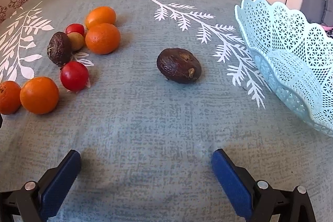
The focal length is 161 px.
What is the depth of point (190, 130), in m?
0.120
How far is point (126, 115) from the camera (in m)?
0.130
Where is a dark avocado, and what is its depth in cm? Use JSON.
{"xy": [178, 65], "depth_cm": 12.4}
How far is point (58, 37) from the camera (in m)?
0.152
